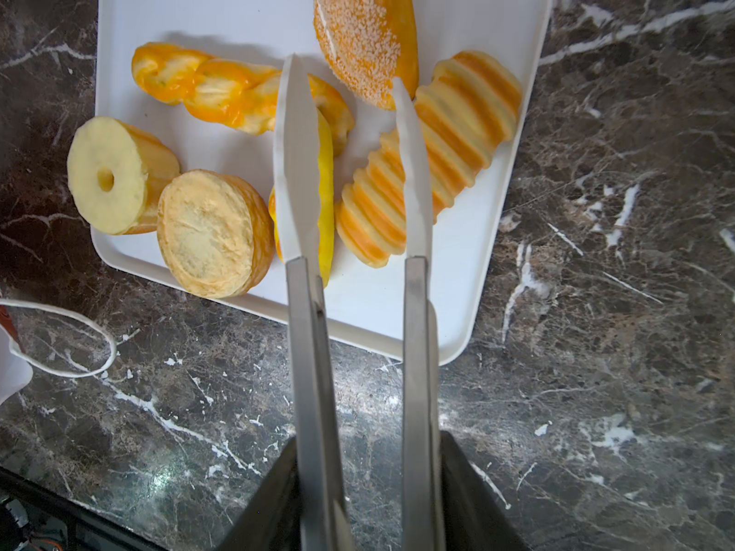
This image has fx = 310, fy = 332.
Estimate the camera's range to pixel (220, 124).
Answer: Depth: 0.261 m.
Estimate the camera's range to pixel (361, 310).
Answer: Depth: 0.257 m.
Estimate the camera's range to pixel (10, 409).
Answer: Depth: 0.418 m.
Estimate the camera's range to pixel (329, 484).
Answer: Depth: 0.072 m.
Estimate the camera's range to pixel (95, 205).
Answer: Depth: 0.265 m.
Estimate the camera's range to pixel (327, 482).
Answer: Depth: 0.072 m.
